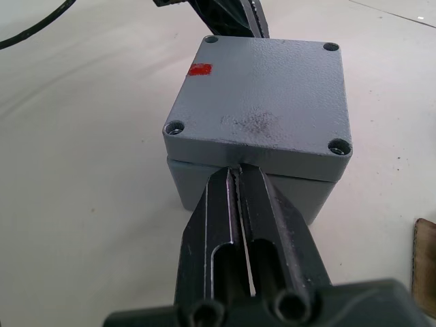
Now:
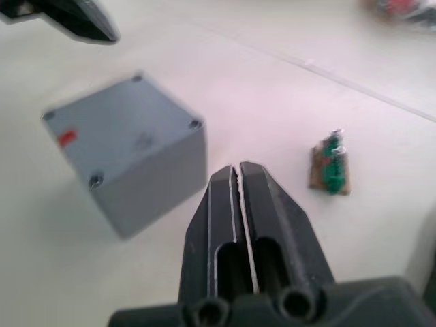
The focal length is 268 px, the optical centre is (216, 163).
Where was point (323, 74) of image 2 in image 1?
out of view
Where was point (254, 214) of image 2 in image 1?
on the gripper
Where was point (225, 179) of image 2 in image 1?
on the gripper
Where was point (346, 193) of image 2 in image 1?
out of view
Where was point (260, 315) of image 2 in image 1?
on the gripper
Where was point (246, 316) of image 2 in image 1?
on the gripper
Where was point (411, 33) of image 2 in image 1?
out of view
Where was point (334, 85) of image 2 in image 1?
out of view
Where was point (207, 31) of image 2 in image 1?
out of view
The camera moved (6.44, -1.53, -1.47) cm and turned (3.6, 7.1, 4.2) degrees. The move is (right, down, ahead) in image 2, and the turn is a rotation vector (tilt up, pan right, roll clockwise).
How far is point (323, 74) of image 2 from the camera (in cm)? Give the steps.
Same point in image 1: out of view, so can't triangulate
Estimated depth ≈ 31.9 cm
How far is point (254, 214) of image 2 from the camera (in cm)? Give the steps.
Same point in image 1: it moves with the camera, so can't triangulate
Estimated depth ≈ 6.8 cm
